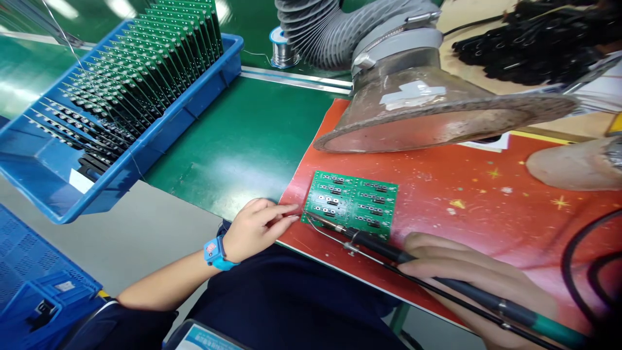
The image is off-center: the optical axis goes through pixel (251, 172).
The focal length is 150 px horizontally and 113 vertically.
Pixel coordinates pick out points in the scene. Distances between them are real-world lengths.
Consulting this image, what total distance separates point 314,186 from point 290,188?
4.1 cm

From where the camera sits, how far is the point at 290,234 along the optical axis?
245 mm

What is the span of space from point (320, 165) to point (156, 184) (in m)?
0.333

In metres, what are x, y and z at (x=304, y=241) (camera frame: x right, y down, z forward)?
(0.084, 0.145, 0.240)

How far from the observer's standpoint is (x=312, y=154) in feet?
0.906

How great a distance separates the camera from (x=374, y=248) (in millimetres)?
165

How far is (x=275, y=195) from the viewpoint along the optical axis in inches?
10.56

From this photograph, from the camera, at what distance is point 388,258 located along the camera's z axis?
15.6 cm

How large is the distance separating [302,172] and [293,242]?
15.4 cm

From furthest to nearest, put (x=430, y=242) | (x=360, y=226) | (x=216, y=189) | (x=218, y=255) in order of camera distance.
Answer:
(x=216, y=189), (x=360, y=226), (x=218, y=255), (x=430, y=242)

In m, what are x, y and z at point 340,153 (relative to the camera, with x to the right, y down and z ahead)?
(0.160, -0.043, 0.269)

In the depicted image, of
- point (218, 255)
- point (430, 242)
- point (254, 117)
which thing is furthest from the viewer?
point (254, 117)

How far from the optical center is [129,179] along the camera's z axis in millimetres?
308

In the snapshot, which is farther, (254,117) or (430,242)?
(254,117)

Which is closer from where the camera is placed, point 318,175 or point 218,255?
point 218,255

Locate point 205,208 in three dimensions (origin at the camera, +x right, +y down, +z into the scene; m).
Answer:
(-0.085, 0.089, 0.278)

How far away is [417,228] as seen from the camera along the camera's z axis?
0.221 m

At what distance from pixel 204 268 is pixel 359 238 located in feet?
0.686

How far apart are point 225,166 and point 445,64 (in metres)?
0.458

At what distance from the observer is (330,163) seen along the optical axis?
0.878 ft

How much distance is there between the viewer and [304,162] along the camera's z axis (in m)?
0.275

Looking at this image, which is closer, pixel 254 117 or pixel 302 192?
pixel 302 192

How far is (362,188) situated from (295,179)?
0.101 meters
